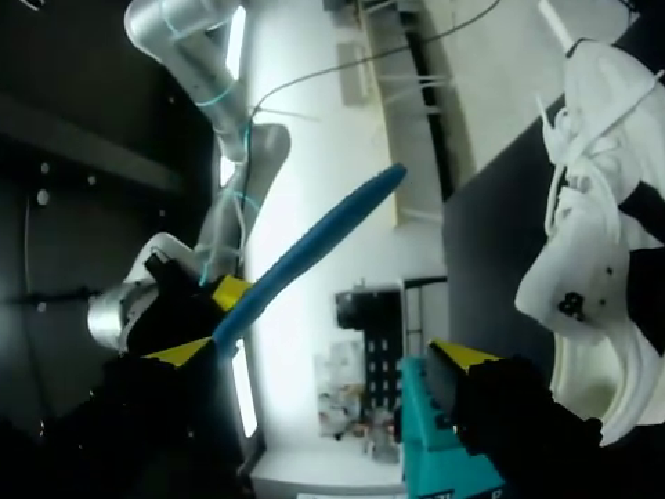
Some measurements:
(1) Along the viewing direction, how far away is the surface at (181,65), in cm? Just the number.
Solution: 36.5
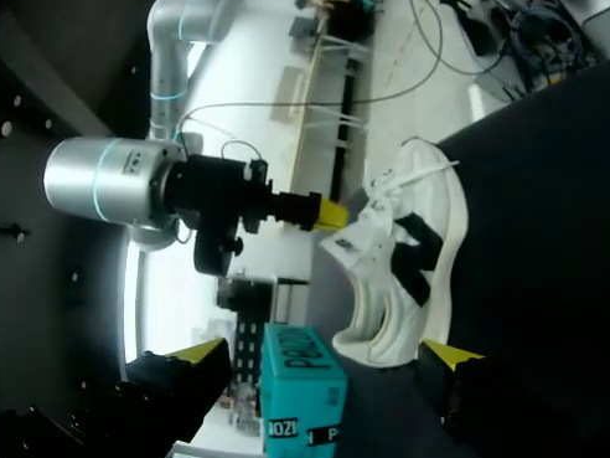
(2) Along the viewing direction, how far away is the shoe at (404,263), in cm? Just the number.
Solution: 25.9
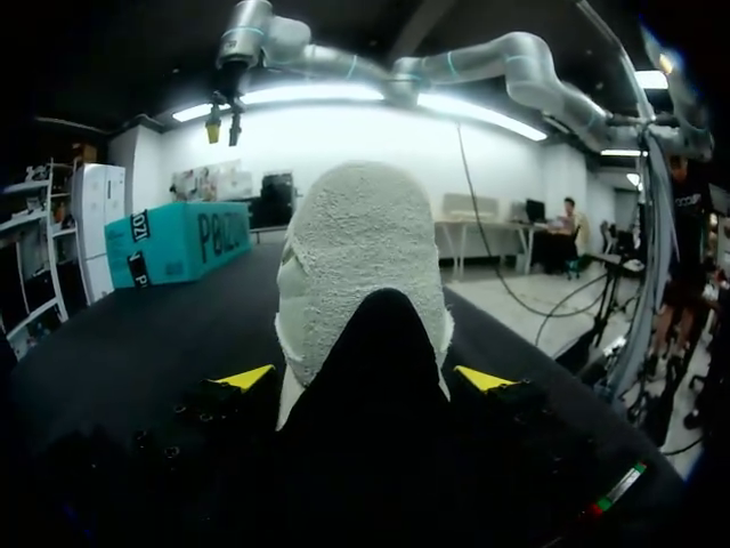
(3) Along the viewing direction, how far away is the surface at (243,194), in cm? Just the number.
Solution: 256.6
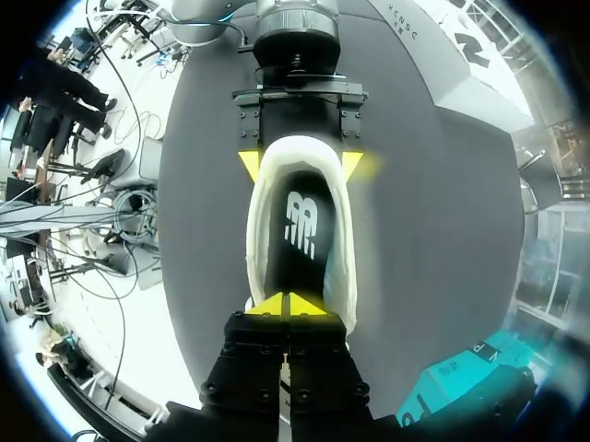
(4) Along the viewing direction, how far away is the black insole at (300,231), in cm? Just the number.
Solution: 17.7
